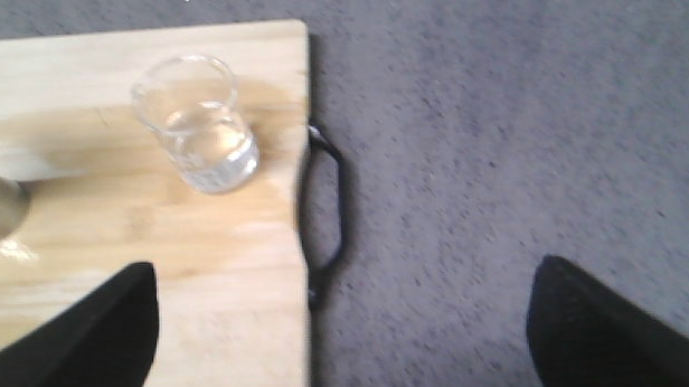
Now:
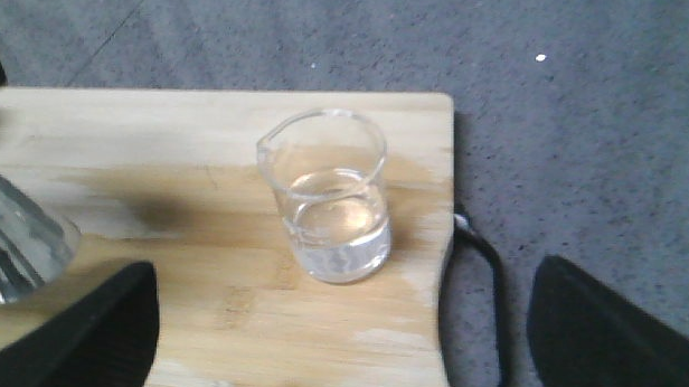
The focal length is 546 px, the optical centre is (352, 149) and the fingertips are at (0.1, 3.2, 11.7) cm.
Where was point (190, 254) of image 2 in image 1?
[95, 186]
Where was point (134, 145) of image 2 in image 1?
[27, 95]
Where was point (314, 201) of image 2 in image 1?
[186, 133]
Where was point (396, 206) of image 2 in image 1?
[261, 125]
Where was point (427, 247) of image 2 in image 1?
[287, 156]
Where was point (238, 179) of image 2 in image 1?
[127, 117]
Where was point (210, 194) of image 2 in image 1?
[104, 132]
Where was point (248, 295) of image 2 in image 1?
[147, 212]
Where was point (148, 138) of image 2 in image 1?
[38, 86]
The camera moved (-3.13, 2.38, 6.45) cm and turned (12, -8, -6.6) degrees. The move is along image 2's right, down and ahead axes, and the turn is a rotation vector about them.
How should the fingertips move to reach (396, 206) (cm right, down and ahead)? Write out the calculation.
Match in image 1: (261, 125)
Lens distortion: small
Without the rotation = (261, 125) rotated by (-12, 8, 6.6) degrees = (334, 234)
Parallax in x = 334 - 396 = -62 px
Pixels from centre = 334 - 352 = -18 px
Depth = (focal length · move right - pixels from centre · move ahead) / parallax = (546 · (-3.13) - (-18) · 6.45) / (-62) = (-1708.98 - (-116.1)) / (-62) = -1592.88 / (-62) = 25.7 cm
Right of the camera = (x - centre x) · depth / focal length = (396 - 352) · 25.7 / 546 = 2.1 cm
Down from the camera = (y - centre y) · depth / focal length = (206 - 149) · 25.7 / 546 = 2.7 cm
From the fingertips = (right, down, depth) - fingertips = (2.1, 2.7, 25.7) - (0.1, 3.2, 11.7) = (2.0, -0.5, 14.0) cm
If I closed now, would that point be between the fingertips? no
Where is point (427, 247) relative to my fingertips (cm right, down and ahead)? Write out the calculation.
Match in image 1: (287, 156)
Lens distortion: small
Without the rotation = (287, 156) rotated by (-12, 8, 6.6) degrees = (356, 269)
Parallax in x = 356 - 427 = -71 px
Pixels from centre = 356 - 352 = 4 px
Depth = (focal length · move right - pixels from centre · move ahead) / parallax = (546 · (-3.13) - 4 · 6.45) / (-71) = (-1708.98 - 25.8) / (-71) = -1734.78 / (-71) = 24.4 cm
Right of the camera = (x - centre x) · depth / focal length = (427 - 352) · 24.4 / 546 = 3.4 cm
Down from the camera = (y - centre y) · depth / focal length = (247 - 149) · 24.4 / 546 = 4.4 cm
From the fingertips = (right, down, depth) - fingertips = (3.4, 4.4, 24.4) - (0.1, 3.2, 11.7) = (3.3, 1.2, 12.7) cm
If I closed now, would that point be between the fingertips? no
